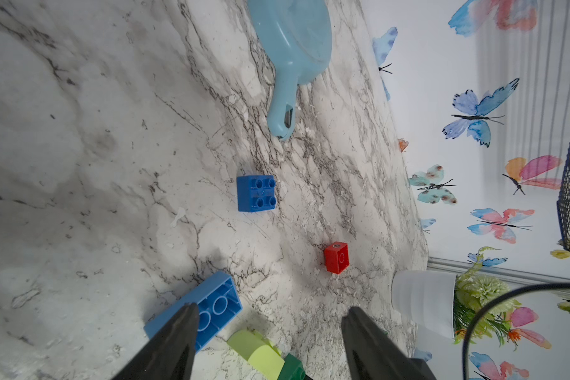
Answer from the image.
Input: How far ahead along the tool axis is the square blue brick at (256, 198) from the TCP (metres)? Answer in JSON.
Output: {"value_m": 0.106}
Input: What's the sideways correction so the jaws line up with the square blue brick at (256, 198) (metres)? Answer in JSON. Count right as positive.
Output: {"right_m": -0.011}
